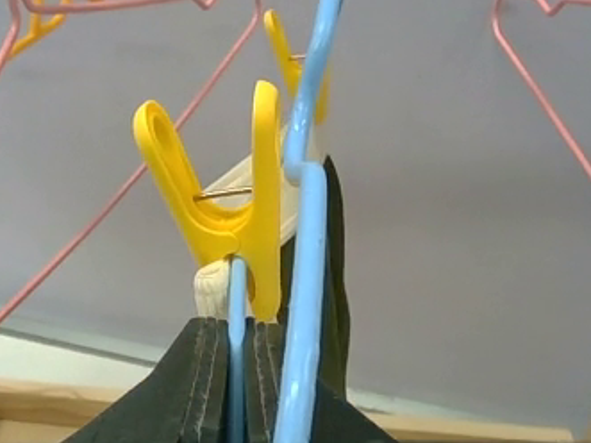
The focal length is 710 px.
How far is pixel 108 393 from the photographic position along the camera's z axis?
669 millimetres

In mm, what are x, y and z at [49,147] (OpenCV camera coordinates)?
(-233, -70, 650)

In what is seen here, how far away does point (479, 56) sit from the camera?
49.6cm

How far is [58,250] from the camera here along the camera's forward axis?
2.430ft

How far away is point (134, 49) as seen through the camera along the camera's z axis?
22.09 inches

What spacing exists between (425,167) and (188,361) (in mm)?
471

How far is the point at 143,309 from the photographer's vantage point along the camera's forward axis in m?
0.766

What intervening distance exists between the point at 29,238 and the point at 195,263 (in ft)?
0.637

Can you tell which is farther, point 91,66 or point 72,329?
point 72,329

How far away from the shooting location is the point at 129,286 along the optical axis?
74.6cm

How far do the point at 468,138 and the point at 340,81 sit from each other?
0.344 ft

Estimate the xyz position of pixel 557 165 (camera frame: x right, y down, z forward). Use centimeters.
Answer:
(19.2, -4.1, 53.3)

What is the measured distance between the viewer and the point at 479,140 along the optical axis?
53.7 cm

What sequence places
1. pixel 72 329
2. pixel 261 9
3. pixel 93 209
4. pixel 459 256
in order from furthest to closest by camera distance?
pixel 72 329 → pixel 93 209 → pixel 459 256 → pixel 261 9

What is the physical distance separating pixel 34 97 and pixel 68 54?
2.49 inches

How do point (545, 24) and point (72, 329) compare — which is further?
point (72, 329)

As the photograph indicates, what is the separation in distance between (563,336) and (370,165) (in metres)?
0.237

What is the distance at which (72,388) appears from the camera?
2.186ft

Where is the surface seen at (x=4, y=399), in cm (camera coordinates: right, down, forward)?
(-28.7, 17.5, 66.7)

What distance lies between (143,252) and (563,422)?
447mm

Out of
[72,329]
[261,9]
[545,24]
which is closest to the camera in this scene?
[545,24]

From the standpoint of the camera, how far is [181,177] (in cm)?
15.5

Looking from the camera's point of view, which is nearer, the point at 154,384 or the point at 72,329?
the point at 154,384
